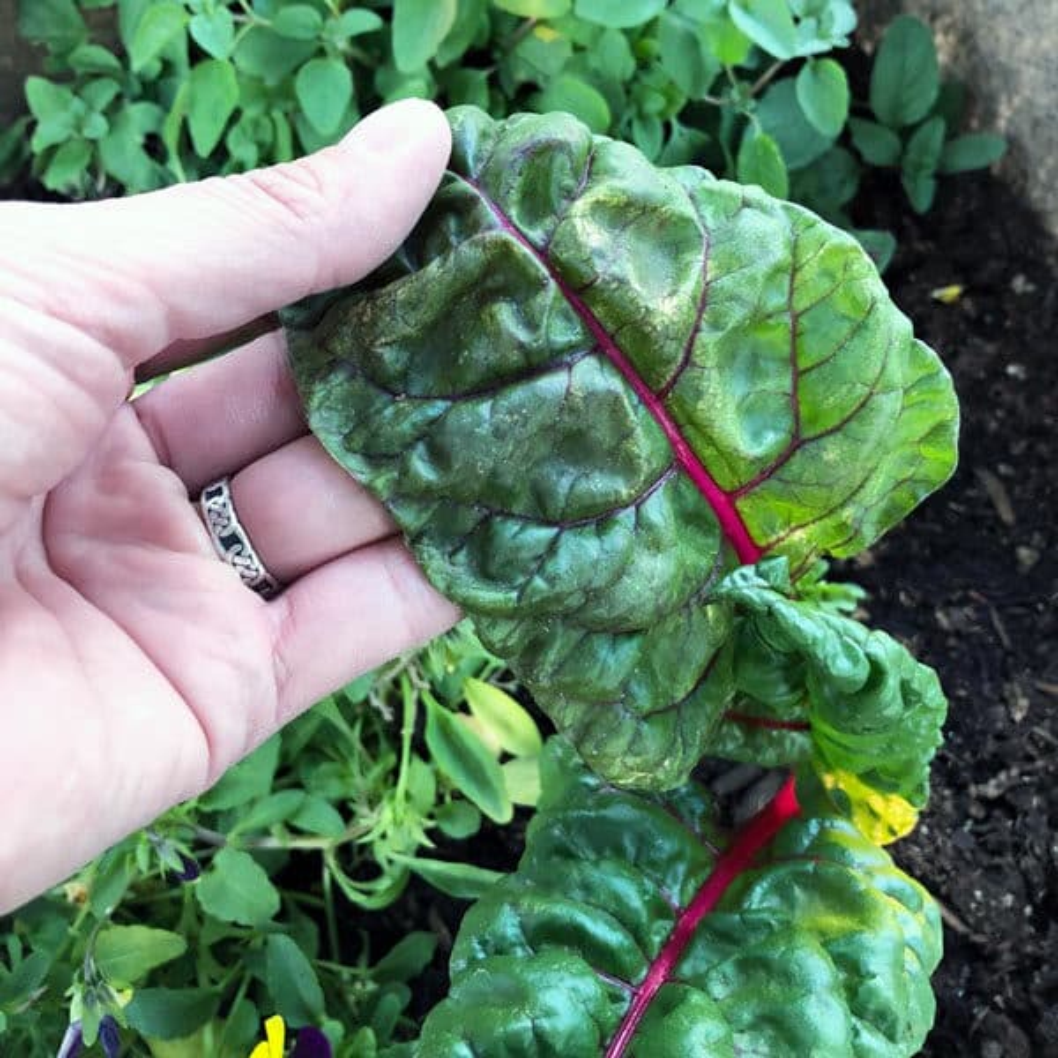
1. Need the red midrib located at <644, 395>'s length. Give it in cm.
7.6
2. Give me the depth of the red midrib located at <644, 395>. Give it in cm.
31.1
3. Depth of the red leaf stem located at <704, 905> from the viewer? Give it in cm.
34.9
